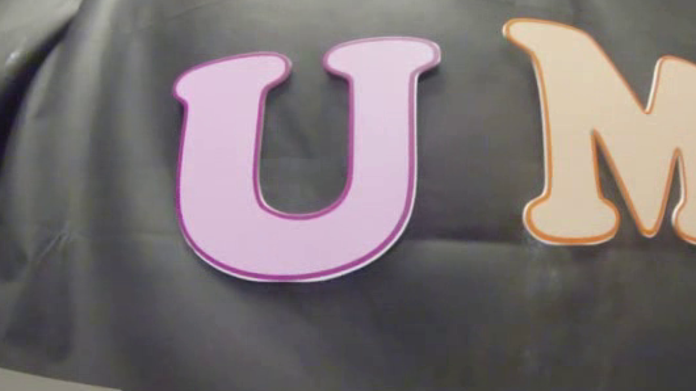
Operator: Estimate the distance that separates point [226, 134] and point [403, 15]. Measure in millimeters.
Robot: 256 millimeters
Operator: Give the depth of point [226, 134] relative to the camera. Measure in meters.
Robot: 0.425 meters
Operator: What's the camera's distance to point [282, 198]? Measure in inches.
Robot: 15.7 inches
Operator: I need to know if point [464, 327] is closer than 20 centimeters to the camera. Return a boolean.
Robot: false
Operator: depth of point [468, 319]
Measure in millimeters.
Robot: 347 millimeters
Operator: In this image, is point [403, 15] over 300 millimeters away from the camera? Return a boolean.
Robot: true
